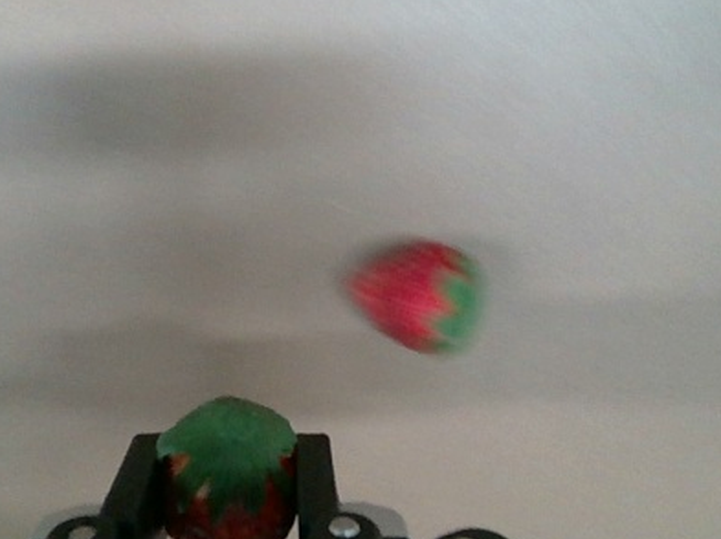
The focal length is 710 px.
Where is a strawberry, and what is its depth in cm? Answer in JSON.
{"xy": [230, 451], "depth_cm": 14.0}
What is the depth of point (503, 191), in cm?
20.7
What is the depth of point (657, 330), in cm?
21.3
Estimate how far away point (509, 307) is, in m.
0.216
